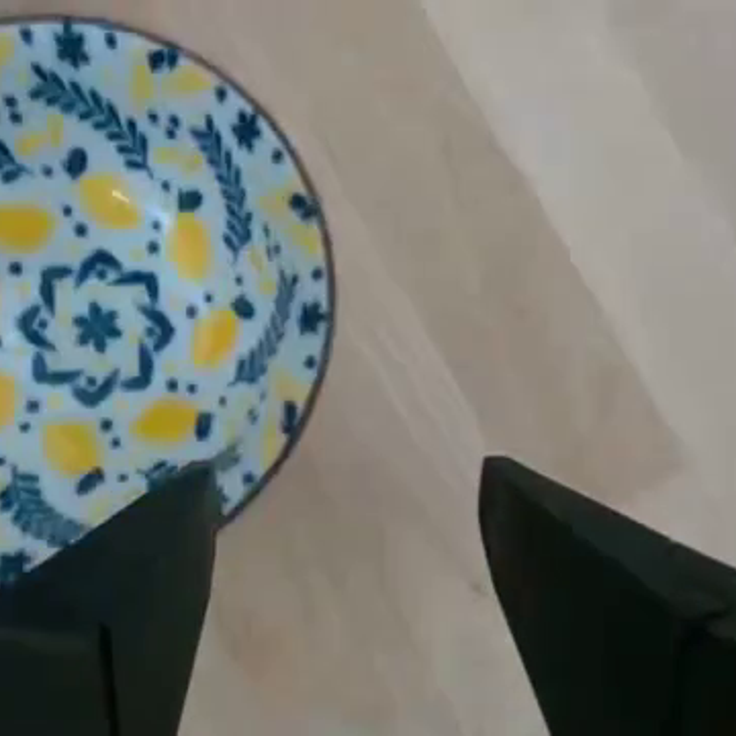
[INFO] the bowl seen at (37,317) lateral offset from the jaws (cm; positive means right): -7.5
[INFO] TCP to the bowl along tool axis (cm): 7.1
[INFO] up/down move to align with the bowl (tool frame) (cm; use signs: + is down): -0.8
